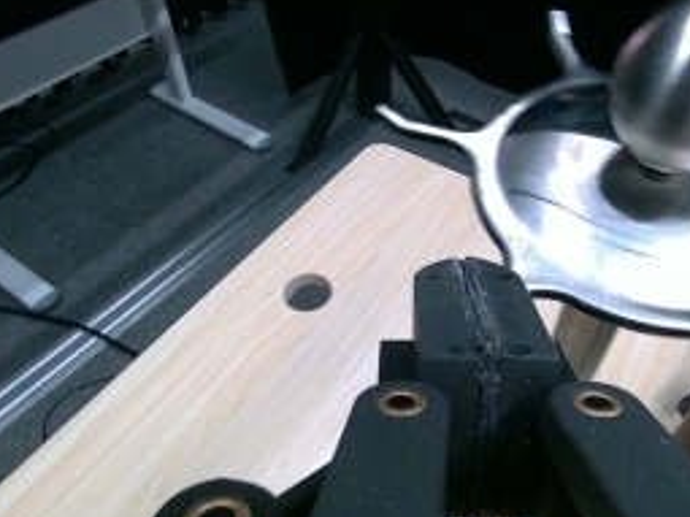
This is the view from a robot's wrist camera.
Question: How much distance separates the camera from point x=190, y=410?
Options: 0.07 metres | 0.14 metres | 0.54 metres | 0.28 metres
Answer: 0.54 metres

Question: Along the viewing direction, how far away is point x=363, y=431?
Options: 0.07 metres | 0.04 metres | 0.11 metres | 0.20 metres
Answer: 0.07 metres

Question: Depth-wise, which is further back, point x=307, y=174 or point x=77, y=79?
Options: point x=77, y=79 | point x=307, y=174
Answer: point x=77, y=79

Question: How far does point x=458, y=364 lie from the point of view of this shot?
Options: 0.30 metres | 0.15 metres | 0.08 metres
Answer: 0.08 metres

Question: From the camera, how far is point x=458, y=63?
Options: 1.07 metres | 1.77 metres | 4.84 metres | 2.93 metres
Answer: 1.77 metres

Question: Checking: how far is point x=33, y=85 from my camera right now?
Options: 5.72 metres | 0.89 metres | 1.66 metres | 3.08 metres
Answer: 1.66 metres

